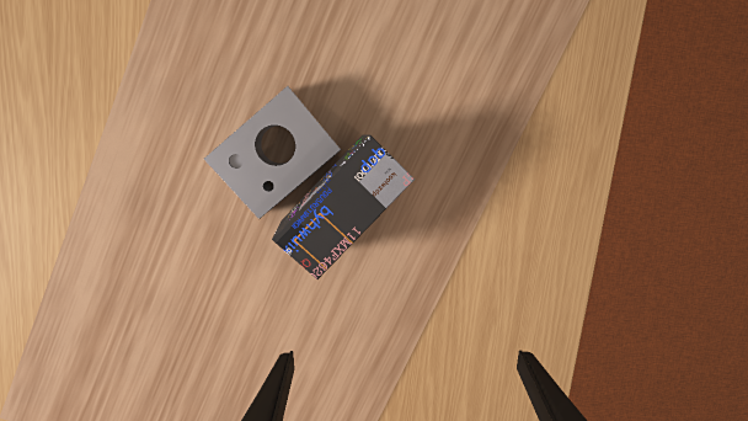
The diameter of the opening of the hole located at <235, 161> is 1.0 cm.
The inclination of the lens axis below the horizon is 79 deg.
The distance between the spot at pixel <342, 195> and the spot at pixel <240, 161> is 8.0 cm.
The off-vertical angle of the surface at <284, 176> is 90 deg.
